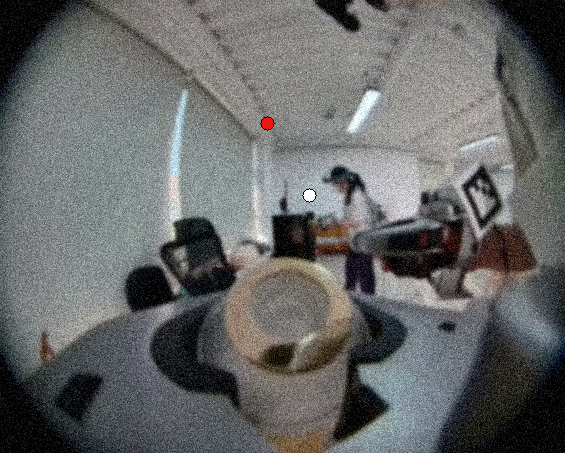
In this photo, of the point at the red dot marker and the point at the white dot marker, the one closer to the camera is the point at the red dot marker.
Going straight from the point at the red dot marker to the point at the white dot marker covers 2.03 m.
